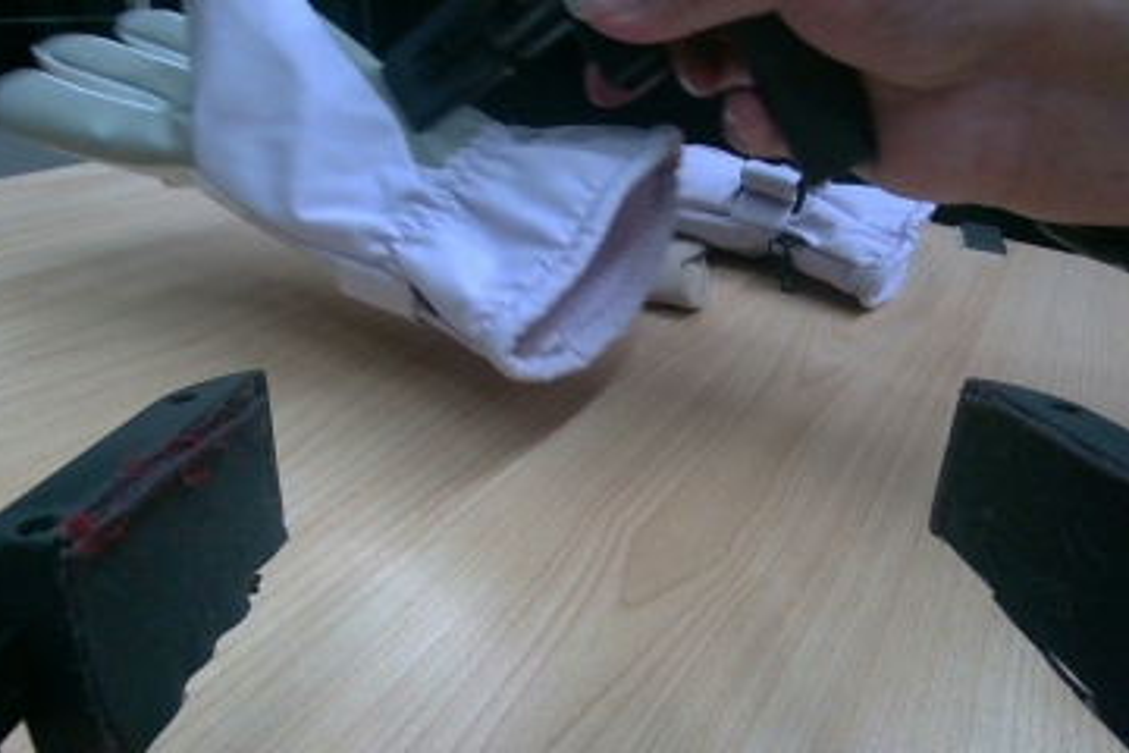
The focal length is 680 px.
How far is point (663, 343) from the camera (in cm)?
27.5
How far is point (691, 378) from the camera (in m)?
0.253
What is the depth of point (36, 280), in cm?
29.9
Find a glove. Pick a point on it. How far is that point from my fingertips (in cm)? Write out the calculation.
Where the fingertips would meet: at (600, 422), depth ≈ 11.4 cm
Glove: at (484, 227), depth ≈ 20.6 cm
Forward = object depth - fingertip depth = 20.6 - 11.4 = 9.2 cm
Right of the fingertips ≈ -2.7 cm
Down from the fingertips ≈ -5.3 cm
Straight-line distance = sqrt(forward^2 + right^2 + down^2) = sqrt(9.2^2 + (-2.7)^2 + (-5.3)^2) = 11.0 cm
